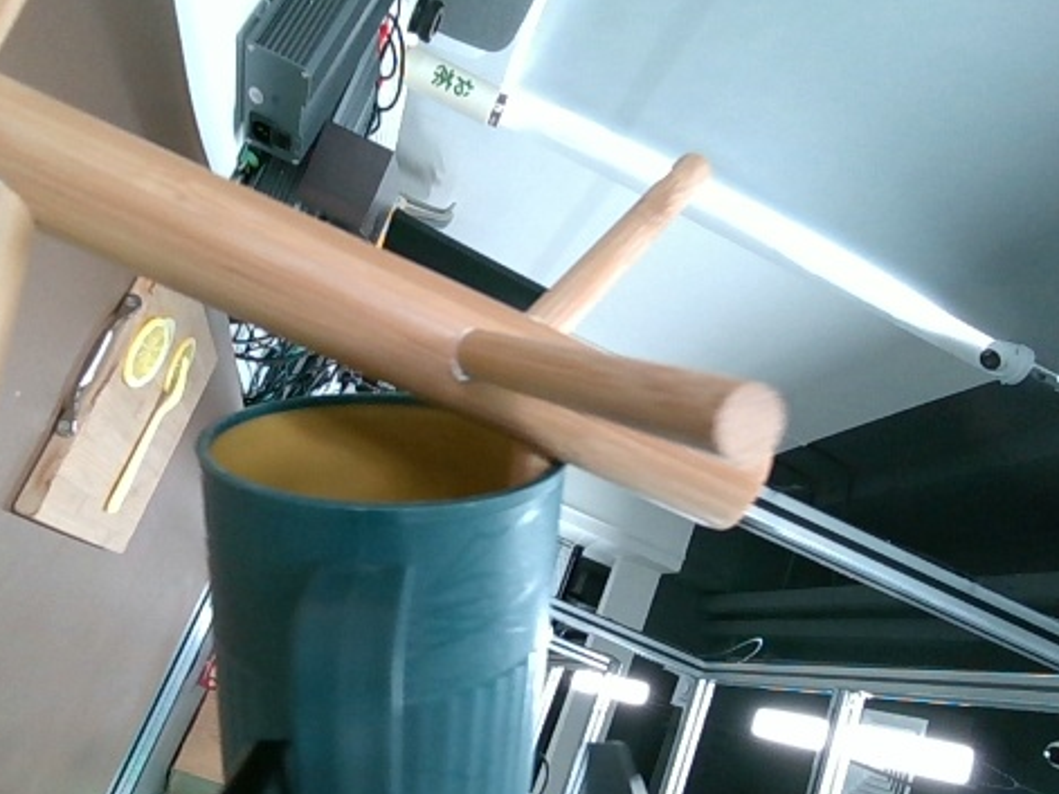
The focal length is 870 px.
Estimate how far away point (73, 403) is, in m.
0.622
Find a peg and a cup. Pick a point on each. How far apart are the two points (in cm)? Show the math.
Peg: at (612, 383), depth ≈ 13.8 cm
Cup: at (376, 648), depth ≈ 15.0 cm
Difference across the image ≈ 5.9 cm
Depth difference = 15.0 − 13.8 = 1.2 cm
Straight-line distance = √(difference across the image² + depth difference²) = √(5.9² + 1.2²) = 6.0 cm
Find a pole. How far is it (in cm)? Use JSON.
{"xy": [219, 201], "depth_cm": 16.3}
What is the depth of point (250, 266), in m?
0.163
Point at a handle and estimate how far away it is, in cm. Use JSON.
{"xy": [342, 741], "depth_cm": 14.9}
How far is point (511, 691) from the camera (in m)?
0.179
